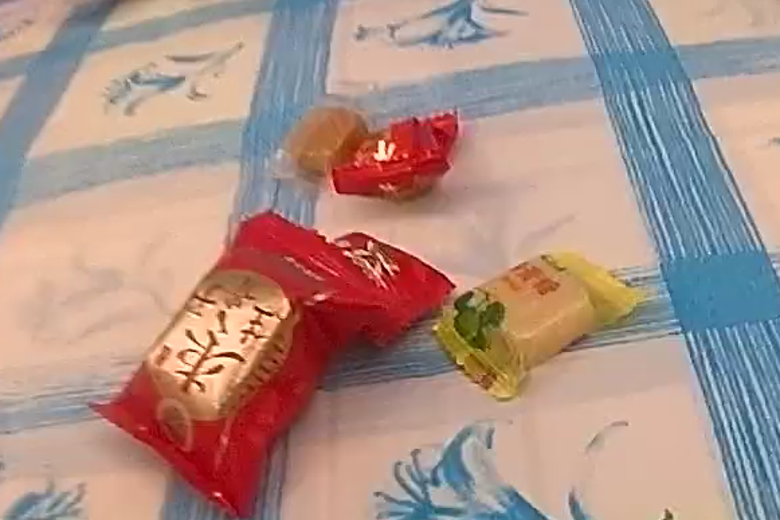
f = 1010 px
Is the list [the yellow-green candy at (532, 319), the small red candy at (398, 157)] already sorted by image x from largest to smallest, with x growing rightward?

yes

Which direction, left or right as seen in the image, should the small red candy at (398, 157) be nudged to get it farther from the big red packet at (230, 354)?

right

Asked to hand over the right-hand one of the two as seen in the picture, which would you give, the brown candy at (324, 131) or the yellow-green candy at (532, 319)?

the yellow-green candy

